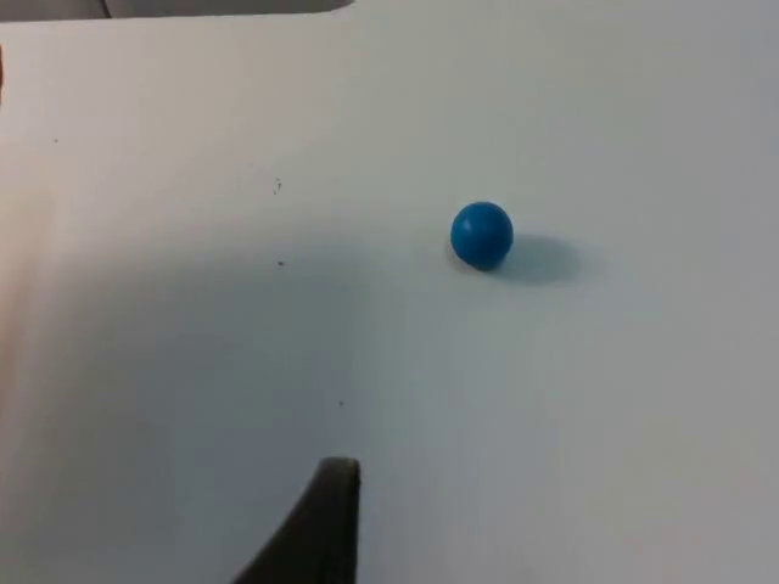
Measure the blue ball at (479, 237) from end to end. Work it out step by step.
Real size ≈ 4.2 cm
Edges: (465, 260), (499, 207)
Apparent size = √((499 − 465)² + (260 − 207)²) = 63 px
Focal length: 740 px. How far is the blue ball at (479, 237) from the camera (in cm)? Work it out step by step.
Distance = focal length × real size ÷ apparent size = 740 × 4.2 ÷ 63 = 49.3 cm
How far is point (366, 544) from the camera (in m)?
0.413
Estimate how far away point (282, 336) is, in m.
0.494
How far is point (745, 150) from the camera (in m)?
0.578
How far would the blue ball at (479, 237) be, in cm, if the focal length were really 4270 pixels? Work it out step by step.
Distance = focal length × real size ÷ apparent size = 4270 × 4.2 ÷ 63 = 284.7 cm
